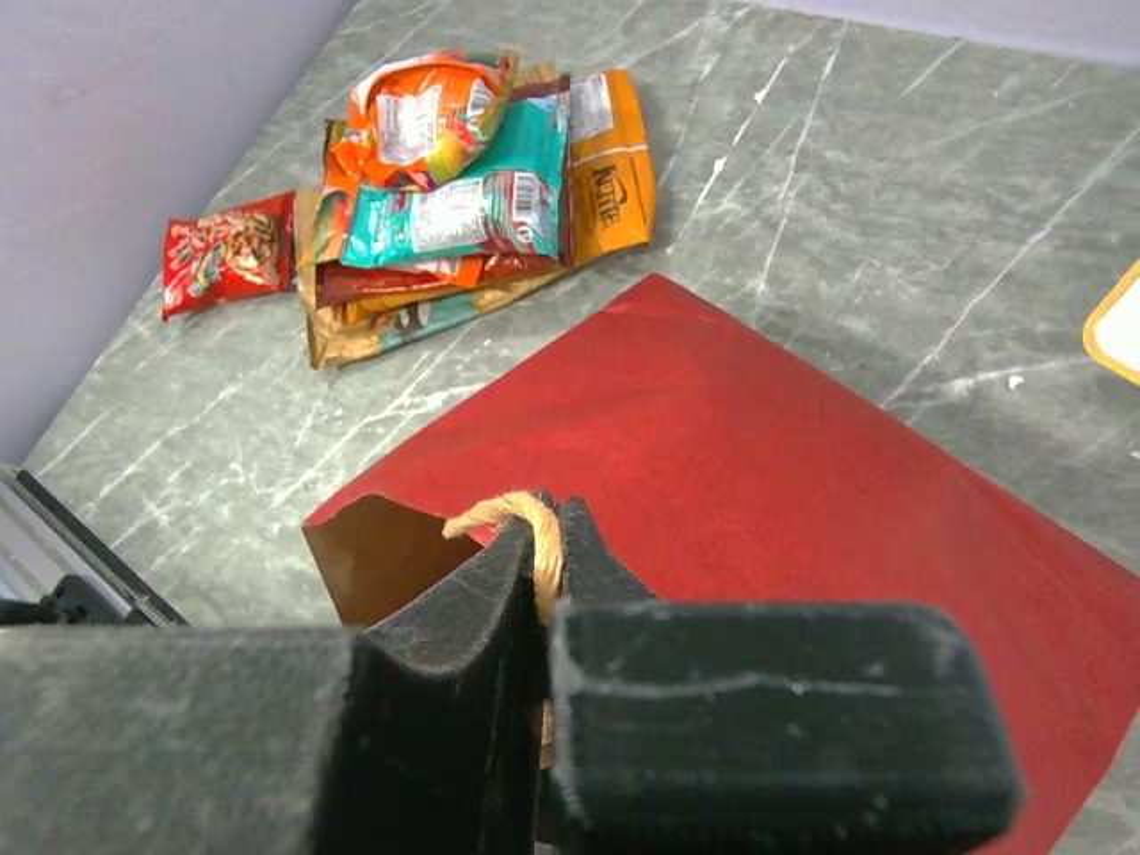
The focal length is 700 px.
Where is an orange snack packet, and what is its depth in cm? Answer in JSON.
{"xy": [424, 114], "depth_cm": 49.1}
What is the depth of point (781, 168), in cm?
54.6
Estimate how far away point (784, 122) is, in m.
0.56
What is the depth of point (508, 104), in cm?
51.4
